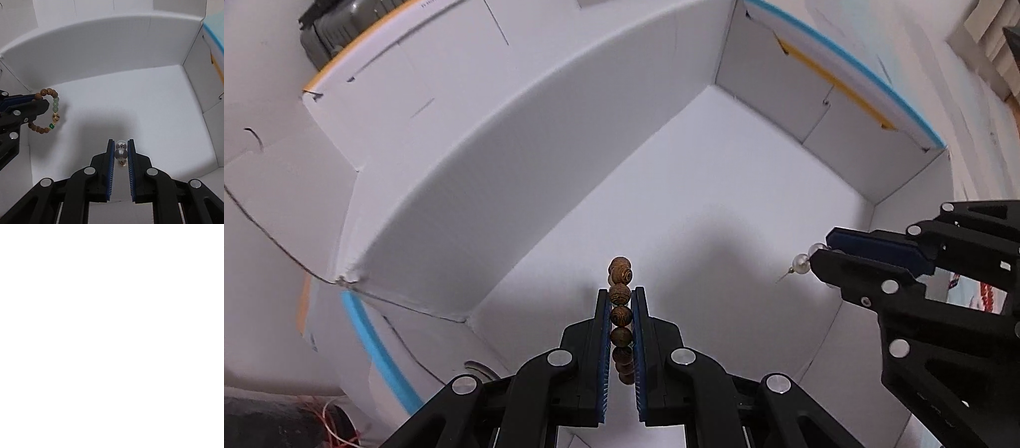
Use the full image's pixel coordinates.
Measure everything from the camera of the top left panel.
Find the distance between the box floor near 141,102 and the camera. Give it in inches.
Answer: 9.4in
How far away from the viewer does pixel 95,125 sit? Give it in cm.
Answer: 23.0cm
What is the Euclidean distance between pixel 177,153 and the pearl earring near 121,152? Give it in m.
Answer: 0.135m
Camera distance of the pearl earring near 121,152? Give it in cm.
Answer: 11.8cm
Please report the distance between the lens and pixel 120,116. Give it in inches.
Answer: 9.2in
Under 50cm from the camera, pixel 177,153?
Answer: yes
